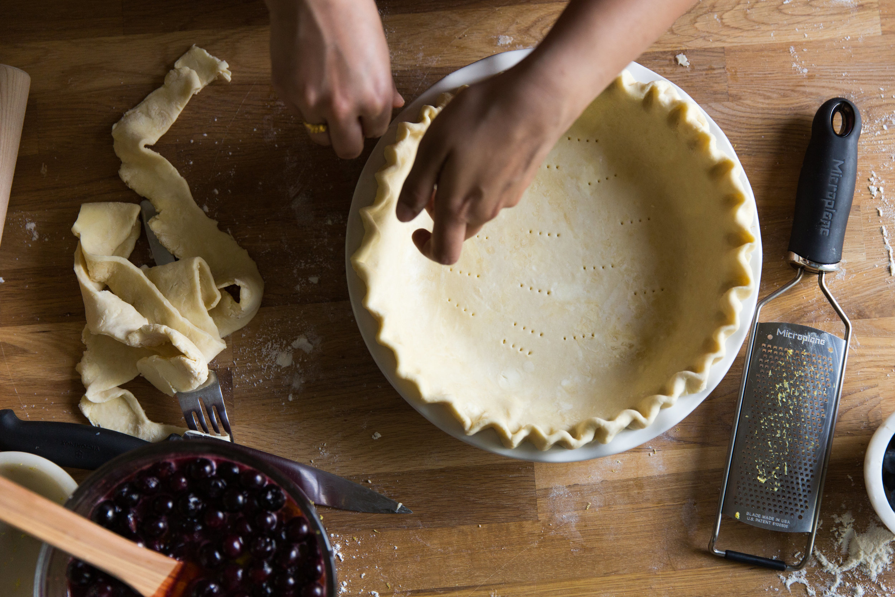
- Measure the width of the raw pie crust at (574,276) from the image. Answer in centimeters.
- 26.0 centimeters.
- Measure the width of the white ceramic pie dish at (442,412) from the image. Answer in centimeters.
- 26.6 centimeters.
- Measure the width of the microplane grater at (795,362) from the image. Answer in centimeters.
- 6.4 centimeters.
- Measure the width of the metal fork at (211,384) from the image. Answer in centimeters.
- 2.8 centimeters.
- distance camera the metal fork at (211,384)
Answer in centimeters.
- 52.6 centimeters.
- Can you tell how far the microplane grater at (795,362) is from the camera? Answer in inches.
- 20.9 inches.
